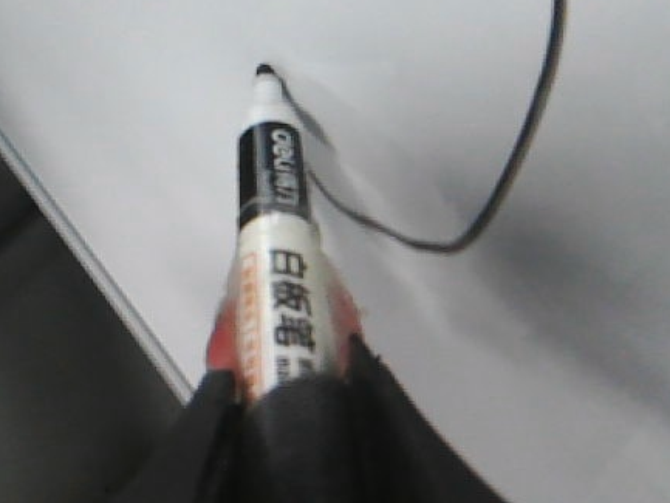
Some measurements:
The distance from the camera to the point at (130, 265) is 33.1 cm.
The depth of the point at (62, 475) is 106.1 cm.
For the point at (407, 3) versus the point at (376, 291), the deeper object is the point at (376, 291).
